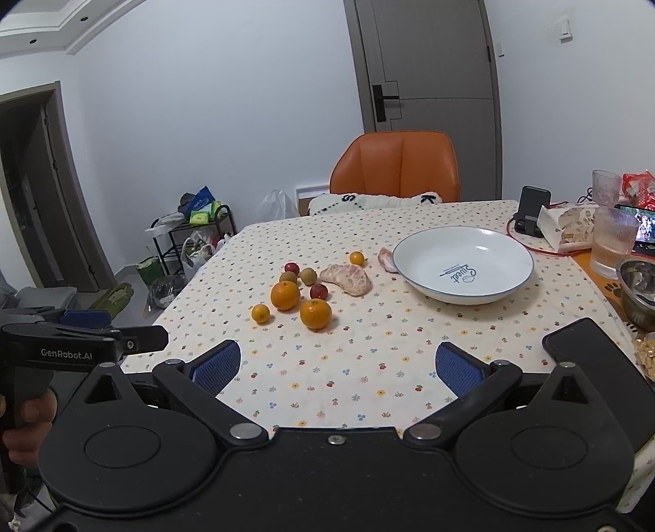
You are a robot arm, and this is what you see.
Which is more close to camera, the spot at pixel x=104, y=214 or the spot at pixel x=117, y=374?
spot at pixel x=117, y=374

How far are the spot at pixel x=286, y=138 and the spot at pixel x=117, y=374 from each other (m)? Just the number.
1.98

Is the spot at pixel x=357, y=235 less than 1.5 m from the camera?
Yes.

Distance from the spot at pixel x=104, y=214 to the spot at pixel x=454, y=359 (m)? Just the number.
3.09

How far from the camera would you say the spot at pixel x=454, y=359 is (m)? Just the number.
0.11

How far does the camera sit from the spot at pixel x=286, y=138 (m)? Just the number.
1.82

